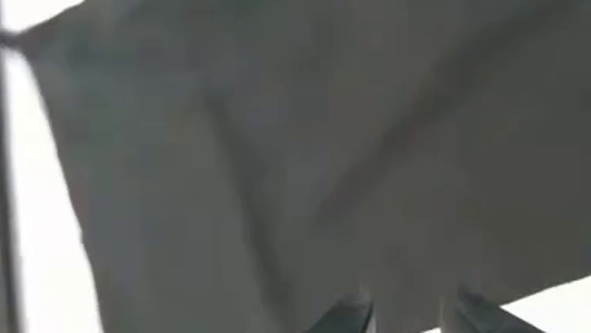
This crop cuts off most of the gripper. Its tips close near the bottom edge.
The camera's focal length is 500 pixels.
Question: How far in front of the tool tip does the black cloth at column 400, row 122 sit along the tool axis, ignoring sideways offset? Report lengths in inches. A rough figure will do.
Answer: Projected onto the approach axis, the distance from the fingertips to the black cloth at column 400, row 122 comes to 4in.

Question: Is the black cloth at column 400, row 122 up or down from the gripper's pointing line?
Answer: In gripper coordinates, the vertical direction toward the black cloth at column 400, row 122 is up.

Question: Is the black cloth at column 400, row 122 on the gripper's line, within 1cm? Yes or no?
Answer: no

